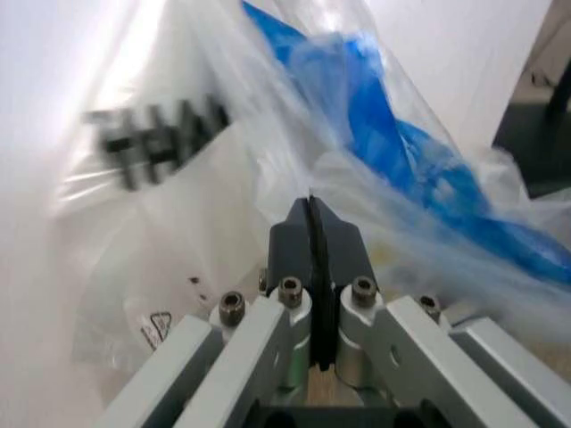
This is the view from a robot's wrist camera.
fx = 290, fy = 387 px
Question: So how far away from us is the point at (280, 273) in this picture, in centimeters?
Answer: 9.6

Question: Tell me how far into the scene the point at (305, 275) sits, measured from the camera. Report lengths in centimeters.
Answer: 9.5

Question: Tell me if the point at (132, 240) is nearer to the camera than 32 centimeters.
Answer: Yes.

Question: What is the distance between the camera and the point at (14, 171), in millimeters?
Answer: 186

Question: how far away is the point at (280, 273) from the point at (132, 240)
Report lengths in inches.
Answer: 5.9

